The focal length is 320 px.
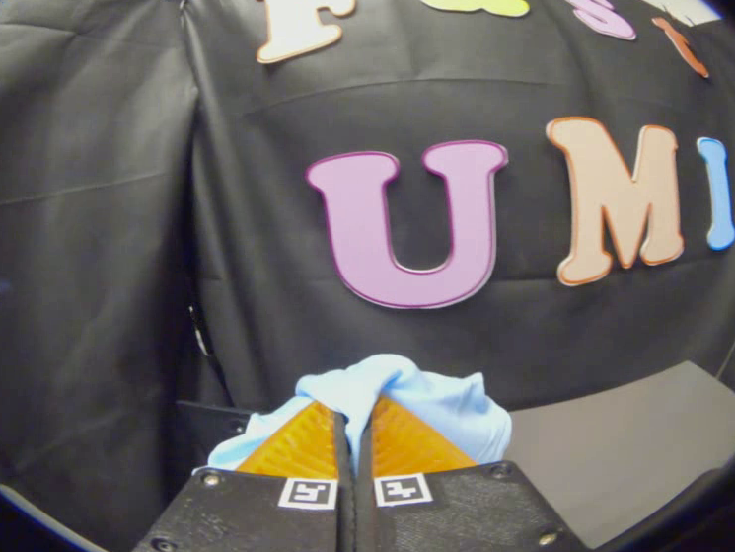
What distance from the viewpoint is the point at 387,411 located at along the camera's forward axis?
0.380 feet

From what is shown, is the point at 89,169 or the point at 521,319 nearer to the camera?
the point at 89,169

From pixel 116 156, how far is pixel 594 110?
79.7cm

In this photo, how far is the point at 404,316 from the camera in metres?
0.54

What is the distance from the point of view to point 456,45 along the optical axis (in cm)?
40.3

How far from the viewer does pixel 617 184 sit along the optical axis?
405 mm

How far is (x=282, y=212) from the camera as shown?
0.53 m

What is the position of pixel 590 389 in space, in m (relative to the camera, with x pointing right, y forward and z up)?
(0.461, 0.513, -0.276)

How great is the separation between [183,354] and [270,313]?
0.612 feet

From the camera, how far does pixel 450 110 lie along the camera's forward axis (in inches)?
17.17

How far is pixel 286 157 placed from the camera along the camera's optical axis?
50.4cm

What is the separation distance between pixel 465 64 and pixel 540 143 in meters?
0.20

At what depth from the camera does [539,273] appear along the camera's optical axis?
48.2cm

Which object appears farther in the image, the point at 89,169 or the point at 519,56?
the point at 519,56

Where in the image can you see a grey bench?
[625, 454]

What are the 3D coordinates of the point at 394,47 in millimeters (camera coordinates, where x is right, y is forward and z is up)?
(50, 421, 446)

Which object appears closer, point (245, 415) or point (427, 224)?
point (245, 415)

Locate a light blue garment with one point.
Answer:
(447, 405)

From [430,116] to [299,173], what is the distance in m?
0.24
